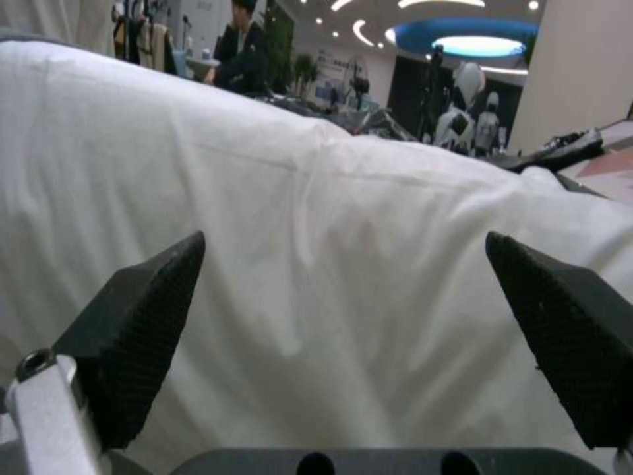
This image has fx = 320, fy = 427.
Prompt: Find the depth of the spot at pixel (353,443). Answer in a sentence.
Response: It's about 239 millimeters away.

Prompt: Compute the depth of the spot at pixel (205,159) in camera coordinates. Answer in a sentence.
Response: It's roughly 297 millimeters from the lens.

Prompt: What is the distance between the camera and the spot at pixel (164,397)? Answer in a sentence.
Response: That's 308 millimeters.

